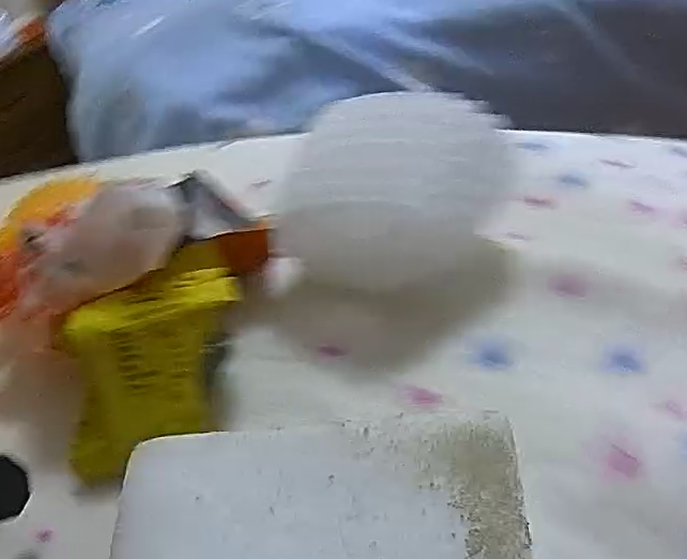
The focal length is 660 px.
Looking at this photo, what's the depth of the spot at [20, 112]? I need it in cm.
Answer:
194.3 centimetres
What distance separates the spot at [652, 187] from the camera? I need it in cm.
Answer:
24.2 centimetres
what is distance between the spot at [20, 112] and the spot at [368, 48]
I need it in cm.
Answer:
181.8 centimetres
Tell me whether the spot at [368, 48] is closer to the camera than the spot at [534, 171]. (Y/N)
Answer:
N
Which is further off, the spot at [341, 242] or the spot at [23, 138]?
Answer:
The spot at [23, 138]
Depth estimate for the spot at [390, 39], please. I need it in cm.
Answer:
51.8 centimetres
